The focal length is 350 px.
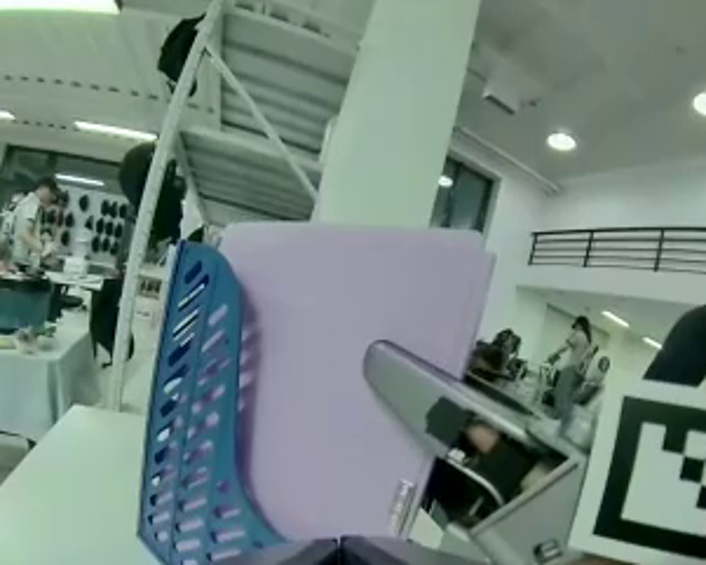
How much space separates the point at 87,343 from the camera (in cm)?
141.7

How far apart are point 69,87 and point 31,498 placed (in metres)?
5.058

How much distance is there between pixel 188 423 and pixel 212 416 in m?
0.033

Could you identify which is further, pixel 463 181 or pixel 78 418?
pixel 463 181

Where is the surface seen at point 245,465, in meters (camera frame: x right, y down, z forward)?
(-0.079, 0.131, 0.225)

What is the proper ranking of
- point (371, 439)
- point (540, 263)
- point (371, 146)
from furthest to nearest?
1. point (540, 263)
2. point (371, 146)
3. point (371, 439)

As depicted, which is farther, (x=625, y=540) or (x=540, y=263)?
(x=540, y=263)

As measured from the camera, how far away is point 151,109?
3891mm

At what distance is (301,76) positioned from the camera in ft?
4.409

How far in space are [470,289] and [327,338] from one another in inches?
3.59

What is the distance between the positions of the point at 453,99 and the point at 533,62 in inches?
232.26

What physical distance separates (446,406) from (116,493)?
43.7cm

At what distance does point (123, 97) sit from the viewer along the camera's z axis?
3.683m

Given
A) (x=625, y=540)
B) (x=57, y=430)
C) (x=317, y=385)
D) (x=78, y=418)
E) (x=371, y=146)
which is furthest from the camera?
(x=371, y=146)

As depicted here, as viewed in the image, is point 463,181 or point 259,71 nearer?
point 259,71

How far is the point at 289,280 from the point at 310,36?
118.3 cm

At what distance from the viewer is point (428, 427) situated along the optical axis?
0.161 metres

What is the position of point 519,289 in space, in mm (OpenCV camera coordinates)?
(3535, 59, 7266)

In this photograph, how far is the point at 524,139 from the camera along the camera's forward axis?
6.675 metres

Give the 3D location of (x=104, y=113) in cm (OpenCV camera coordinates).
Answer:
(-305.2, -228.4, 385.5)

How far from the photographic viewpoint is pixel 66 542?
23.3cm

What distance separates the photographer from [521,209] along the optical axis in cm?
739.1

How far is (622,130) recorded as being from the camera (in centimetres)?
547.6
